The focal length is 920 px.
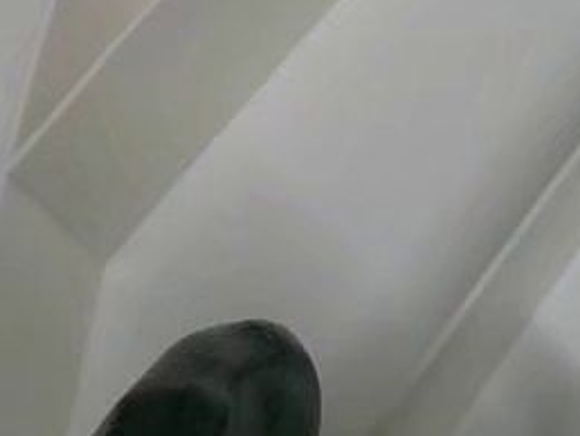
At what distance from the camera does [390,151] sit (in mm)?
161

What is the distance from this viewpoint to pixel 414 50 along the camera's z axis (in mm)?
171

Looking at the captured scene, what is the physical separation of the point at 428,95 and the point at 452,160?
0.015 m

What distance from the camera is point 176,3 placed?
0.160 m

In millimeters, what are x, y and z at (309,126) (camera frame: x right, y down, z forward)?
(4, -16, 169)

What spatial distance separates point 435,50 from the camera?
169 millimetres

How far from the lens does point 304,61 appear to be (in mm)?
176

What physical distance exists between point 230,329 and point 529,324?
0.058 meters

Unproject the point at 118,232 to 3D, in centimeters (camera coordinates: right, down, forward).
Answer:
(-2.9, 0.3, 16.3)

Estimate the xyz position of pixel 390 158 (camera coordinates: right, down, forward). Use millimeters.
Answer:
(18, -10, 160)

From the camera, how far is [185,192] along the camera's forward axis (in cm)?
16.7

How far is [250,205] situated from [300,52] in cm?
3.4

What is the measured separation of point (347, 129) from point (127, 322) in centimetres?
5.1

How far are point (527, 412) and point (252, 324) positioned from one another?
0.052 metres

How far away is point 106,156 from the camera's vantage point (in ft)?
0.532

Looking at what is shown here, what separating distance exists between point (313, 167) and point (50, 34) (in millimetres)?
50

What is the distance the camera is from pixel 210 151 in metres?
0.170

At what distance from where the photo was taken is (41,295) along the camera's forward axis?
0.512ft
